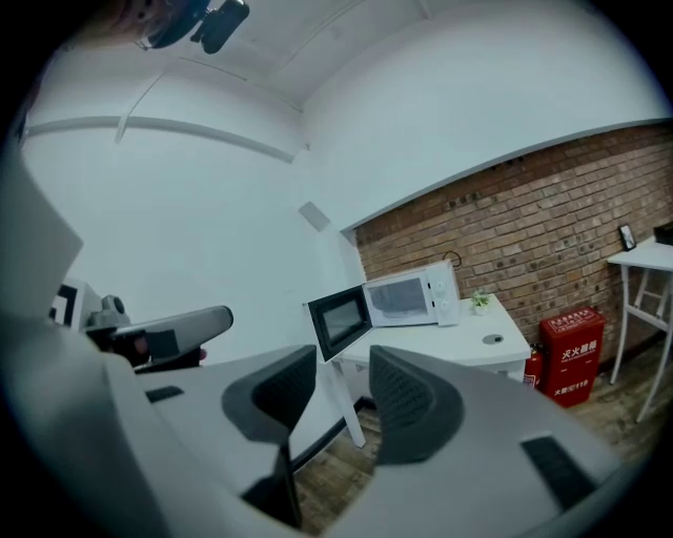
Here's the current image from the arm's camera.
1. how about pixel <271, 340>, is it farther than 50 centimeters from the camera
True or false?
True.
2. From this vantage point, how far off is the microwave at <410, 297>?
About 68.0 centimeters.
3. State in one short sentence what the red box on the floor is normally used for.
It is normally used for storing fire extinguishers.
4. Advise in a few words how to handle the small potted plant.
Grip the pot gently, keeping it upright.
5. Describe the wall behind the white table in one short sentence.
The wall is exposed brick below a plain white upper section.
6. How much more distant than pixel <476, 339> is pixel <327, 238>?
About 78.7 centimeters.
